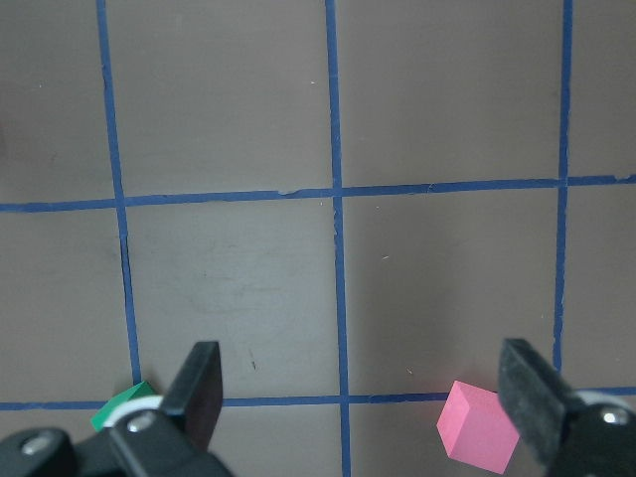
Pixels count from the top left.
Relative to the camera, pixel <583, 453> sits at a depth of 8 centimetres.
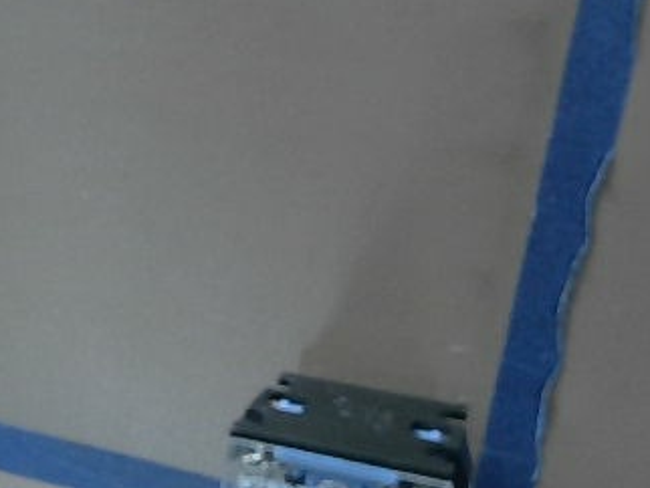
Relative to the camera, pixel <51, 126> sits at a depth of 17 centimetres.
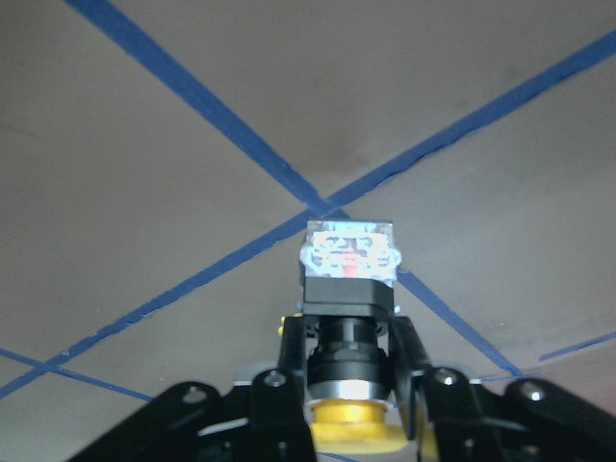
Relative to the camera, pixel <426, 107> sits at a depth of 17 centimetres.
